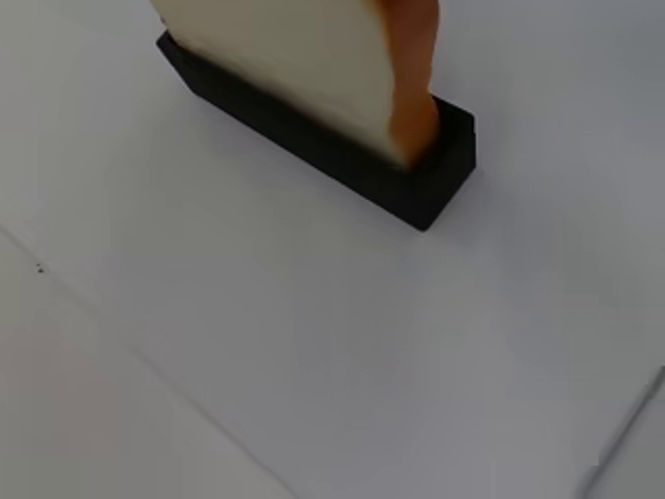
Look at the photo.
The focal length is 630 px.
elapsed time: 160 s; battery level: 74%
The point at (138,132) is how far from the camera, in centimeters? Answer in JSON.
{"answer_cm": 26.7}

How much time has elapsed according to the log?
160 s

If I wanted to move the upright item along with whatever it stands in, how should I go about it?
Grip the black base by its sides and keep it level so the upright piece doesn't tip out.

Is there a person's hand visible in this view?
No, none is visible.

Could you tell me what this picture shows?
A pale, flat piece with an orange-brown edge stands in a long black base on a whitish surface marked by a few thin lines.

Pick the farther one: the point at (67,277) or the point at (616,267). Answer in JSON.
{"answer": "point at (67,277)"}

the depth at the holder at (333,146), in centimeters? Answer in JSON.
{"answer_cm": 21.4}

